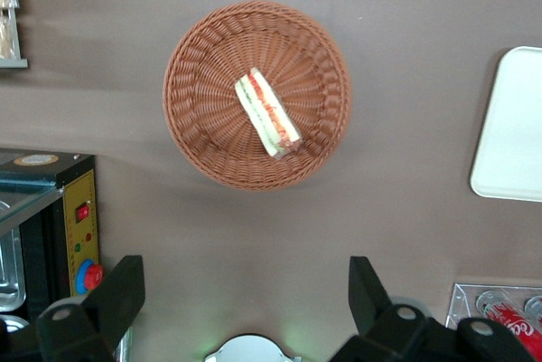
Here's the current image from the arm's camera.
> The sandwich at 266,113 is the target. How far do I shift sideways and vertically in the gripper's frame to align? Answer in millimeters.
right 1, up 45
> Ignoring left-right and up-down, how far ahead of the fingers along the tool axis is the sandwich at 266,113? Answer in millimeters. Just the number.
365
